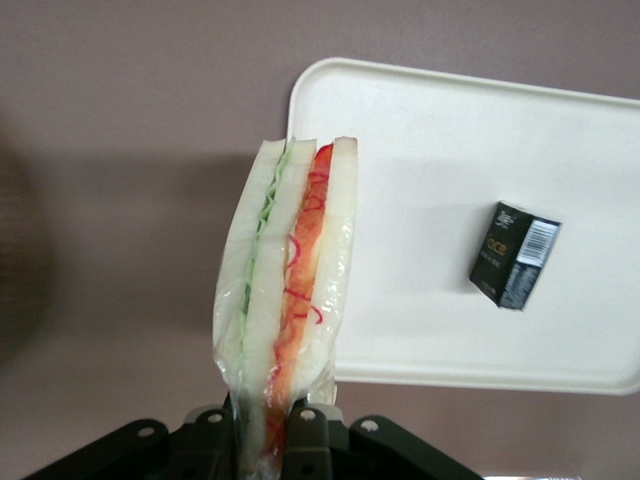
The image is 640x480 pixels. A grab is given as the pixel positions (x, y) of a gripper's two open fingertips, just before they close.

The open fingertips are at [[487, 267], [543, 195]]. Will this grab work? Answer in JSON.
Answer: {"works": false, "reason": "finger_hits_object"}

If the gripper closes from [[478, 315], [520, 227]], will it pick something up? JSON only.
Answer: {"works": false, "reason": "finger_hits_object"}

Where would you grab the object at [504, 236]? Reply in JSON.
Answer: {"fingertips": [[489, 301], [511, 195]]}

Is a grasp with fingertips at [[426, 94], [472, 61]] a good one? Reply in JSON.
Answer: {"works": false, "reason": "slips"}

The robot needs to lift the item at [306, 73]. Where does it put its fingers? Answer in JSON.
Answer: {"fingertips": [[402, 35], [406, 105]]}

